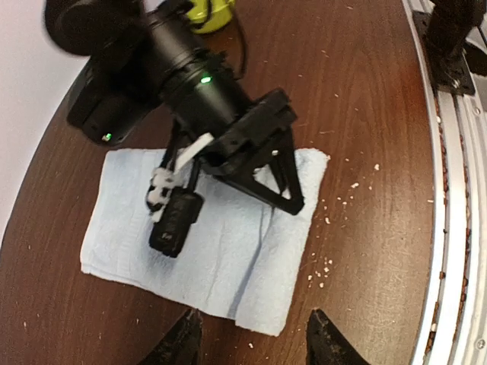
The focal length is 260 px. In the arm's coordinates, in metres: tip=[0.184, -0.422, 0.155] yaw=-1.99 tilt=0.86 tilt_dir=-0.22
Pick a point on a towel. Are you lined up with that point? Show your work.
Towel: at (236, 268)
Spot straight below the gripper: (285, 308)
Offset right in the picture ≈ -0.047 m
Offset up in the picture ≈ 0.039 m
Picture right, in the arm's axes = (cos(yaw), sin(yaw)) = (cos(-1.99), sin(-1.99)) = (-0.407, -0.913)
Picture up, in the arm's axes = (-sin(yaw), cos(yaw)) = (0.913, -0.407)
Move = offset right * picture right + offset up * picture up = -0.047 * (-0.407, -0.913) + 0.039 * (0.913, -0.407) = (0.055, 0.027) m
Goal = tip + move = (0.184, -0.422) + (0.055, 0.027) = (0.239, -0.395) m
Distance to move = sqrt(0.055^2 + 0.027^2) = 0.061 m
Lined up (within 0.02 m)? 0.061 >= 0.02, so no
